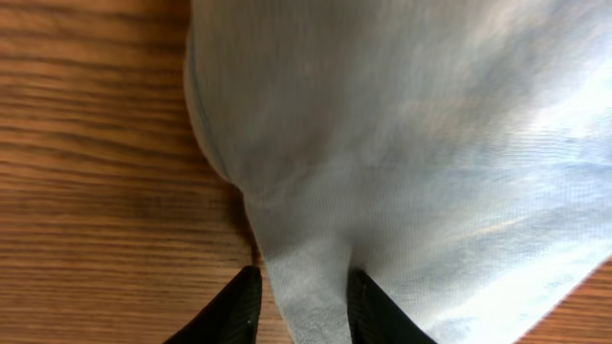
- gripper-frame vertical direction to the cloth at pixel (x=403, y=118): up
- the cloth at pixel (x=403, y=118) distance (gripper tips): 5.7 centimeters
